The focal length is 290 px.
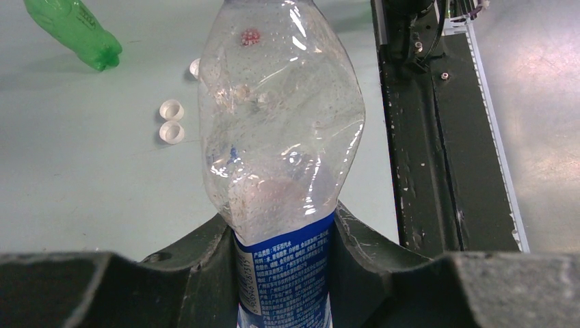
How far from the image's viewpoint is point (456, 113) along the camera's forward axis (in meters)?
0.374

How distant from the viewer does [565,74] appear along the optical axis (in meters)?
0.378

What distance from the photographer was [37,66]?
0.494m

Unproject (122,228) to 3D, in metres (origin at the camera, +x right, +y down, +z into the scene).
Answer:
(-0.222, 0.083, 0.381)

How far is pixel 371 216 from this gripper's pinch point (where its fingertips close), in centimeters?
22.7

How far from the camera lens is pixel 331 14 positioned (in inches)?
17.90

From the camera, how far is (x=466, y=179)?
0.345 meters

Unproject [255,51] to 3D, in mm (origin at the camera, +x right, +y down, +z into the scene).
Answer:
(-11, -34, 87)

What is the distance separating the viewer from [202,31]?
0.474m

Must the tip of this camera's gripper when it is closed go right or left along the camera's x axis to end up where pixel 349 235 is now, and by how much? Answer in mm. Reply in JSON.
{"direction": "right", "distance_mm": 20}

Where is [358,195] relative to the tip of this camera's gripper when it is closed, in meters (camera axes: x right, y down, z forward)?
(0.084, 0.020, 0.211)

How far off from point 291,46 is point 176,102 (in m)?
0.381

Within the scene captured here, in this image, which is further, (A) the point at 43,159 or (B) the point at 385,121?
(A) the point at 43,159

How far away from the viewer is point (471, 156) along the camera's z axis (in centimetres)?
35.4

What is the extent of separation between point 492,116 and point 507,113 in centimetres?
2.0

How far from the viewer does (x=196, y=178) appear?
1.286ft

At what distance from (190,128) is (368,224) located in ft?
0.899

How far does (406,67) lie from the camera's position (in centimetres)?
40.4

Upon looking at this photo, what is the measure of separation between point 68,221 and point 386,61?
48.9 cm

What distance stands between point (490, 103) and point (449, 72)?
0.066 m

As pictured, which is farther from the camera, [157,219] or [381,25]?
[381,25]

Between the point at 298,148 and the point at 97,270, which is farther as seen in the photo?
the point at 298,148

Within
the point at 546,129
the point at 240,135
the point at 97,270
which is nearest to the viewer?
the point at 97,270

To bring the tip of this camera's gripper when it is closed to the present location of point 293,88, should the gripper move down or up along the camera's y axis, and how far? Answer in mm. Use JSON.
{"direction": "up", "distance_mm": 42}

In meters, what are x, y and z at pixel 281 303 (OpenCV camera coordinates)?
(-0.004, 0.049, 0.104)

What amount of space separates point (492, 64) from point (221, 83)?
0.437 m

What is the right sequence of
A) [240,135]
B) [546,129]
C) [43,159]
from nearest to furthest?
1. [240,135]
2. [546,129]
3. [43,159]
